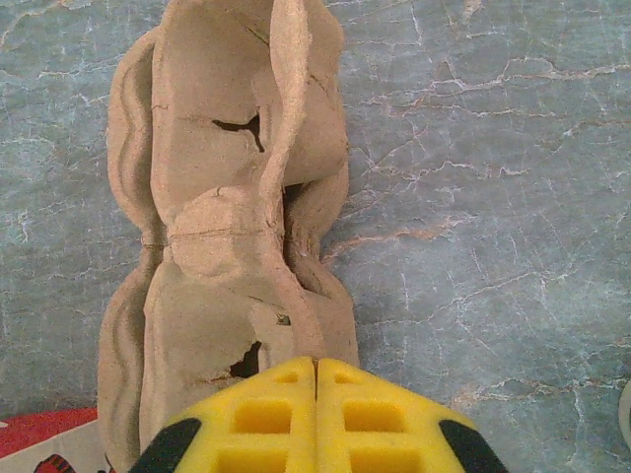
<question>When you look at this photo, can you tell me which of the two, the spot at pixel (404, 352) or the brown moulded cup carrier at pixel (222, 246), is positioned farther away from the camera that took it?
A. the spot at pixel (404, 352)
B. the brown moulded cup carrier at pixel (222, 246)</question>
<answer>A</answer>
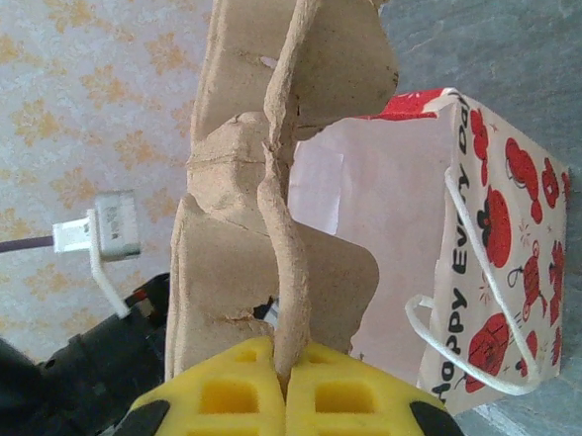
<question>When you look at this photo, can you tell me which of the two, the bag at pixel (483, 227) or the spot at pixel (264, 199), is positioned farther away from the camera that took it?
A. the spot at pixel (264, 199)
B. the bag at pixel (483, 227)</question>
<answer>B</answer>
